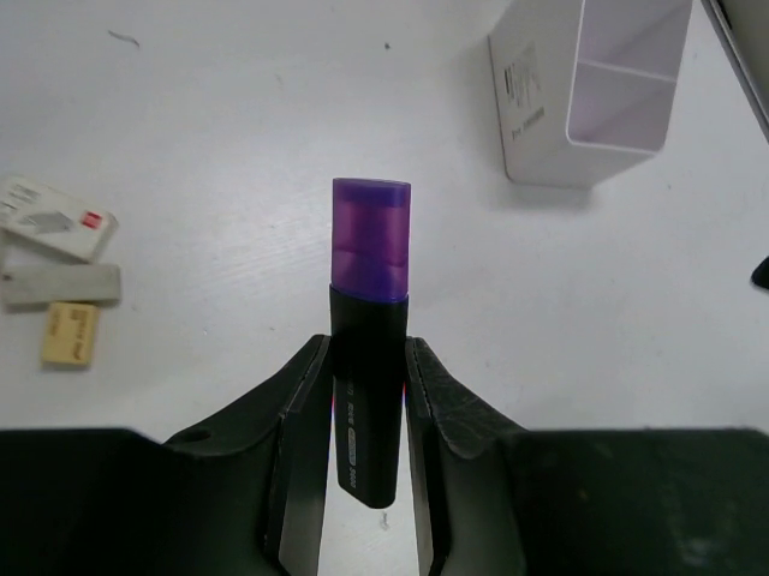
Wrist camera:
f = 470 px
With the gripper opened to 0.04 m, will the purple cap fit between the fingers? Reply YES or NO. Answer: YES
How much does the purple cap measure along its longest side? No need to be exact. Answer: 0.03 m
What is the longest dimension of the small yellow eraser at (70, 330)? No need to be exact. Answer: 0.03 m
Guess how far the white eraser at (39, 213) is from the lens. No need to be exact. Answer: 0.25 m
